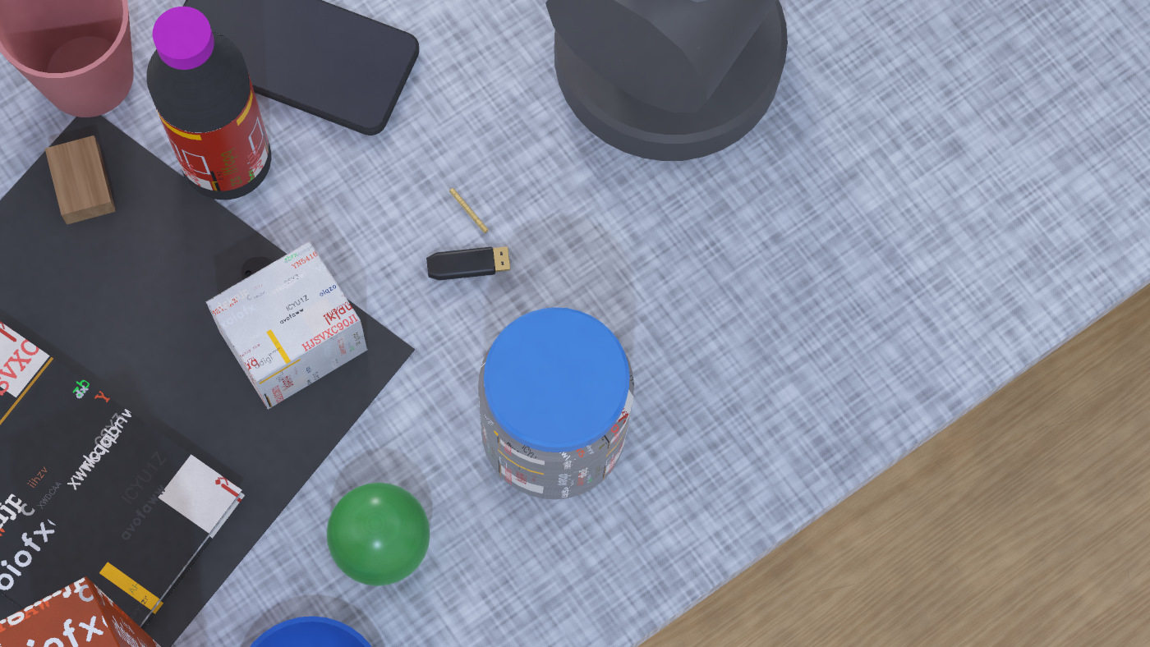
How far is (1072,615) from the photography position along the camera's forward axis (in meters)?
1.78

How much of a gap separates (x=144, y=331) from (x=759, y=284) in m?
0.36

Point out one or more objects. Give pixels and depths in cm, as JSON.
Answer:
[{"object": "bottle", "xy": [207, 106], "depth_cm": 111.7}, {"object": "phone", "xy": [318, 57], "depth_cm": 125.9}]

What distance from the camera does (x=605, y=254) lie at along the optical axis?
4.050 feet

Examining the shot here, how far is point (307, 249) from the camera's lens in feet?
3.83

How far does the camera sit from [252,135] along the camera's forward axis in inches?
46.53

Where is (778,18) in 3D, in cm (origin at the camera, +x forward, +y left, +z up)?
(124.5, -12.1, 18.1)

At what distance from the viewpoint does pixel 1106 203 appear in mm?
1252

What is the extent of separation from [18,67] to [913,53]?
0.53 meters

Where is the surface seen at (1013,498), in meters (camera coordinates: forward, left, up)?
(1.814, -0.380, -0.152)

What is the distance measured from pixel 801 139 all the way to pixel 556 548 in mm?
290

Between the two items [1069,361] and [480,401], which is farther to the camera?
[1069,361]

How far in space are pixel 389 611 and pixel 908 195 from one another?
0.39 meters

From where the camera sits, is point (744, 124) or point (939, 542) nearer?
point (744, 124)

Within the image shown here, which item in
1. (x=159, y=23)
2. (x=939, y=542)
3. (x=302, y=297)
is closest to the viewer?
(x=159, y=23)

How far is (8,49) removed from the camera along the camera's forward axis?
1186 millimetres

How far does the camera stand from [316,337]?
3.779 feet

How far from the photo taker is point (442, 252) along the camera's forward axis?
122.5cm
